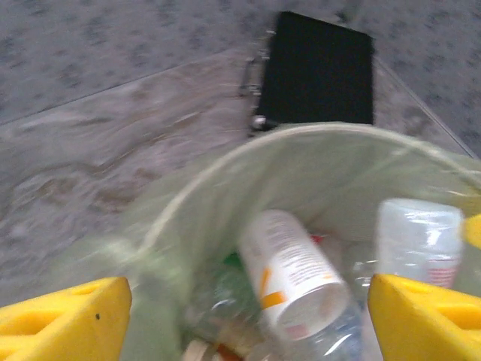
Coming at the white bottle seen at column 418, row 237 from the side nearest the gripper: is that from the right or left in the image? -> left
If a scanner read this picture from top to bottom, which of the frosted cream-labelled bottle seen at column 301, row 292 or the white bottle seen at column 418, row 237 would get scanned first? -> the white bottle
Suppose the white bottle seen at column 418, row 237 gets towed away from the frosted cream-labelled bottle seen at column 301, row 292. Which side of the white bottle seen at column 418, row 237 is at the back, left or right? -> left
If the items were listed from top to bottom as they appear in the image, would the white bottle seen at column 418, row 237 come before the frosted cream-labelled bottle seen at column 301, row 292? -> yes
